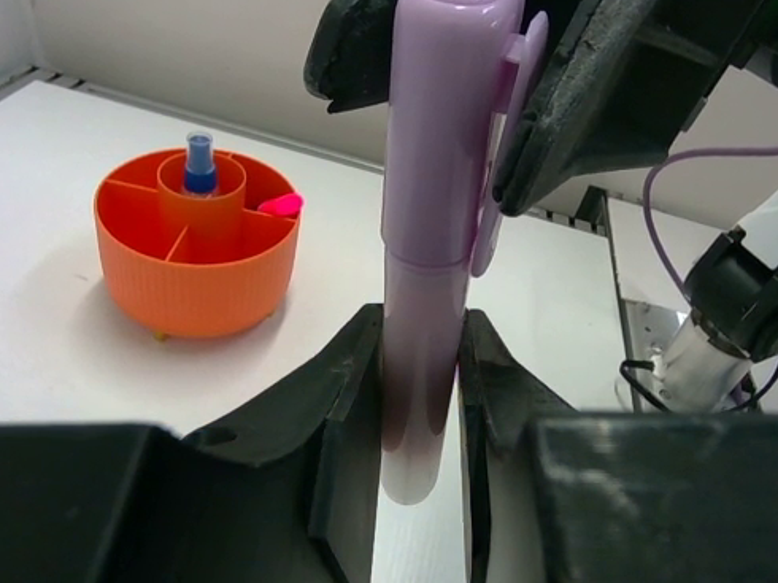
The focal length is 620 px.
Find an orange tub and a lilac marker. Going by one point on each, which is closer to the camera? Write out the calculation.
Orange tub: pixel (199, 267), depth ~ 41.9 cm
Lilac marker: pixel (458, 37), depth ~ 7.8 cm
Depths: 7.8 < 41.9
Closer: lilac marker
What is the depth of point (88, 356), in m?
0.451
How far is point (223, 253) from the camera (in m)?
0.474
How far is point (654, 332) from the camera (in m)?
0.613
